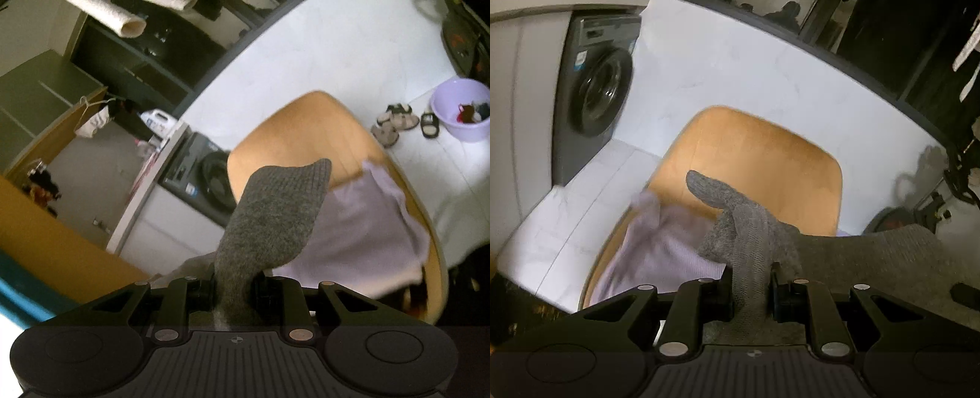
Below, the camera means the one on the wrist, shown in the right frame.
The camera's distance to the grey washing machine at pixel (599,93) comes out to 1.167 m.
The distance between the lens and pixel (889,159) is 1.560 m.
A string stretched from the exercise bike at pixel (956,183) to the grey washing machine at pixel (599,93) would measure 1.895 m.
